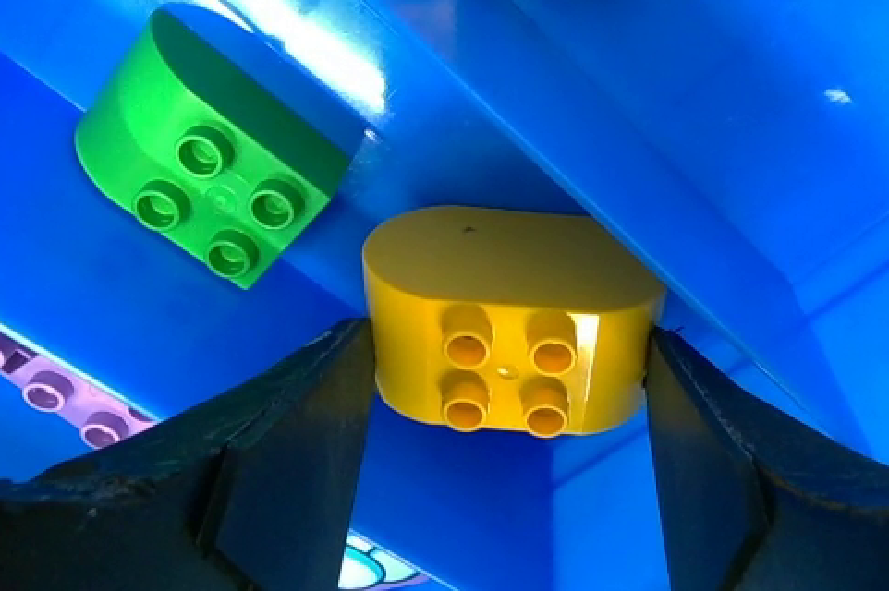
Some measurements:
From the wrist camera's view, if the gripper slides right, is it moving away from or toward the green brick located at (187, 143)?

away from

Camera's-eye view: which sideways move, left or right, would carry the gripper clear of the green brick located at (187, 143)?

right

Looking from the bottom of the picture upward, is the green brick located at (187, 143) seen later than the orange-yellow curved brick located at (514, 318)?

yes

